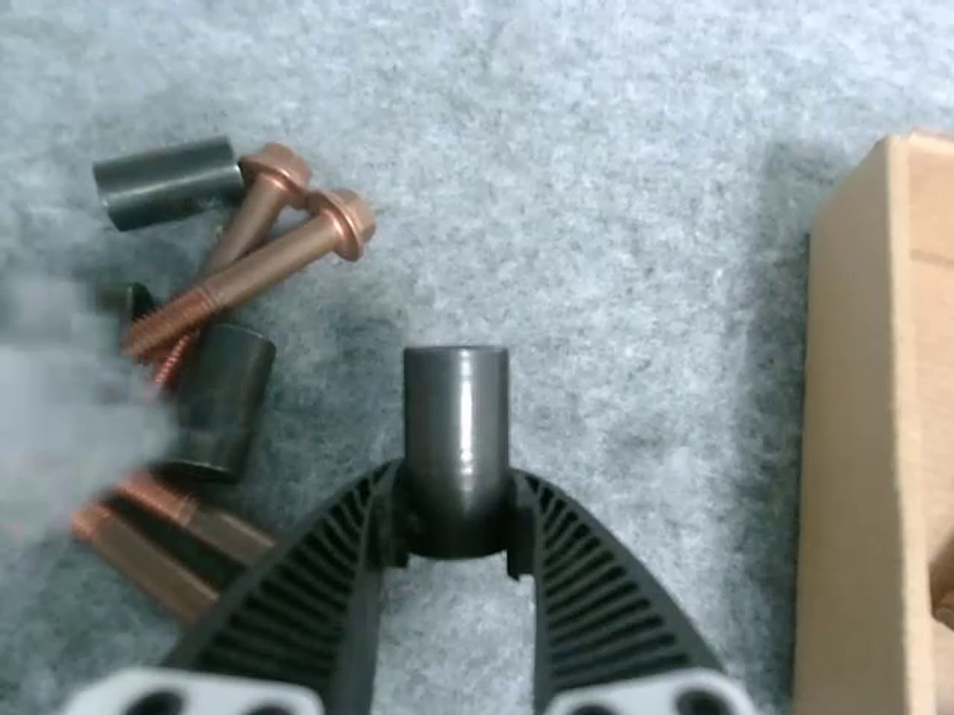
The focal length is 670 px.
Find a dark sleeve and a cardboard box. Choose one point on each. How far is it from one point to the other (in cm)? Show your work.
Dark sleeve: pixel (455, 432), depth ≈ 11.4 cm
Cardboard box: pixel (872, 449), depth ≈ 14.8 cm
Gap in the image plane ≈ 9.0 cm
Depth gap = 14.8 - 11.4 = 3.4 cm
Straight-line distance = sqrt(gap in the image plane^2 + depth gap^2) = sqrt(9.0^2 + 3.4^2) = 9.6 cm
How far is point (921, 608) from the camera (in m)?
0.125
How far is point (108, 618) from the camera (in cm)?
13.9
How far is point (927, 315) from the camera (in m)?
0.199
